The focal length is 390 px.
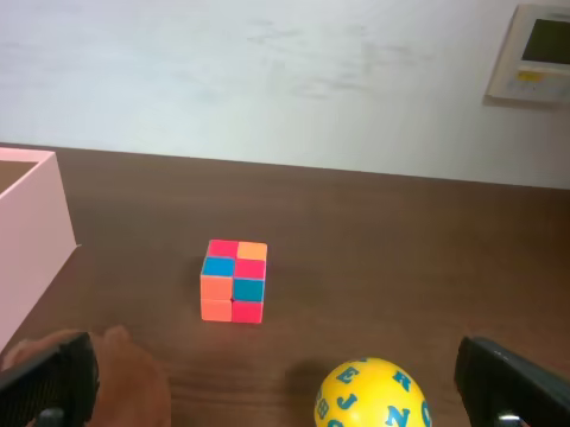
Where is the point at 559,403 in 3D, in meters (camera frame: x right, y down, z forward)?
(0.045, 0.031, 0.064)

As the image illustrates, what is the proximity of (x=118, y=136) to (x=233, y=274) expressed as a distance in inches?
16.03

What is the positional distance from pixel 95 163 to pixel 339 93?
37.4 cm

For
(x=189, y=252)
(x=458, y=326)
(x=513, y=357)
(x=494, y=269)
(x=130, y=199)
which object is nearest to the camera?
(x=513, y=357)

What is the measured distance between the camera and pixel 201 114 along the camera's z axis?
1.923 ft

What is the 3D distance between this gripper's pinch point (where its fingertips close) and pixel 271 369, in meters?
0.213

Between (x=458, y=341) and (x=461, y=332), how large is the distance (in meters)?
0.012

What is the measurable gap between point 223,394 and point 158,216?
0.249 meters

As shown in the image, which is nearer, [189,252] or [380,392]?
[380,392]

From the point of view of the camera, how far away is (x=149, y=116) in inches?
23.07

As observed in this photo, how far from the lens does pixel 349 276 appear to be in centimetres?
39.6

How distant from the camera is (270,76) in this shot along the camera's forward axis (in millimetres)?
559

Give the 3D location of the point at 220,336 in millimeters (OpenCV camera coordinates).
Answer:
(-53, 100, 312)

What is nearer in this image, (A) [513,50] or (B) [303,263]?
(B) [303,263]

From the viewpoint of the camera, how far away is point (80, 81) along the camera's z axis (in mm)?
557

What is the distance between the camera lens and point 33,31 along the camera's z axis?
20.55 inches

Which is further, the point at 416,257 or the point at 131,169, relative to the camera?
the point at 131,169

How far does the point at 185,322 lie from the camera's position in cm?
32.1

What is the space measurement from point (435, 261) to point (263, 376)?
0.249m

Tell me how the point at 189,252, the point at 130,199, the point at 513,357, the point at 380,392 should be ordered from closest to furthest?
the point at 513,357, the point at 380,392, the point at 189,252, the point at 130,199

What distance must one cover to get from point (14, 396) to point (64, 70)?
1.983 feet

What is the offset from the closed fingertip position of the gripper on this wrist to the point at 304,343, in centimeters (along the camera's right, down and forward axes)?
(1.7, 7.2, 22.1)

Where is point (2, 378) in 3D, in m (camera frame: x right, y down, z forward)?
(-0.049, 0.029, 0.066)

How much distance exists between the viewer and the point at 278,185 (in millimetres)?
563

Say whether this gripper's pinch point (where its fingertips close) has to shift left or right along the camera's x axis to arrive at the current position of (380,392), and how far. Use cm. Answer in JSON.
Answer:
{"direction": "right", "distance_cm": 5.3}

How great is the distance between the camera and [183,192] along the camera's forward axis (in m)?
0.515

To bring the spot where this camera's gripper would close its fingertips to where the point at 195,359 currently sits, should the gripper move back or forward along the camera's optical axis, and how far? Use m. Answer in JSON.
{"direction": "forward", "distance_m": 0.196}
